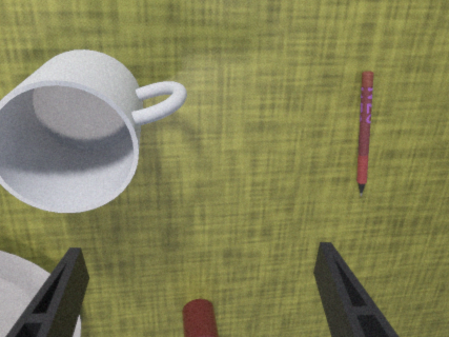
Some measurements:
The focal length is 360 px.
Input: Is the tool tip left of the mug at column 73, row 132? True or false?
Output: false
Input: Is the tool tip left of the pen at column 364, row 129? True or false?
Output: true
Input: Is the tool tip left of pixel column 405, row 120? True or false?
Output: true
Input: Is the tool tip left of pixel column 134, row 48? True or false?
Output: false
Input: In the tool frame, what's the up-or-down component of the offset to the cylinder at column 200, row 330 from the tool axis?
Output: 0.260 metres down in the tool frame.
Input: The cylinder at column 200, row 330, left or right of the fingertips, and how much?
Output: 0.005 metres left to line up with the cylinder at column 200, row 330.
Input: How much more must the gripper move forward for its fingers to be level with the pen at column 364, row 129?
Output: Roughly 0.200 metres ahead of the tips.
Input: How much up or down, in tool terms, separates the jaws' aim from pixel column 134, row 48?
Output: A correction of 0.009 metres up.
